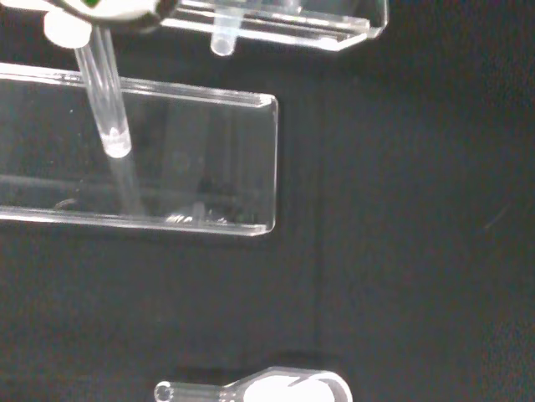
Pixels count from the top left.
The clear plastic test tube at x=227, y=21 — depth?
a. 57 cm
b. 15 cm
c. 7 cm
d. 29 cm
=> b
